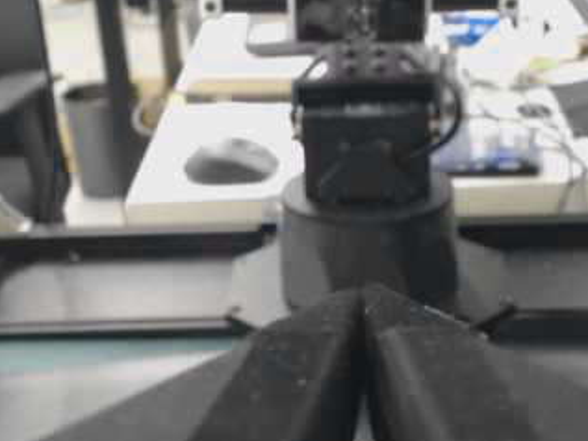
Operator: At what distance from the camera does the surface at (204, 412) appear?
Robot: 100 mm
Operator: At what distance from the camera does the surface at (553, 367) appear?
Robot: 719 mm
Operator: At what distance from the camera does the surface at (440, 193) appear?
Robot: 768 mm
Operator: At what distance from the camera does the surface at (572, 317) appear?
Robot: 769 mm
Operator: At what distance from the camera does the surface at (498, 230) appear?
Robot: 900 mm
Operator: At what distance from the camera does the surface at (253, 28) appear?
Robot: 1587 mm
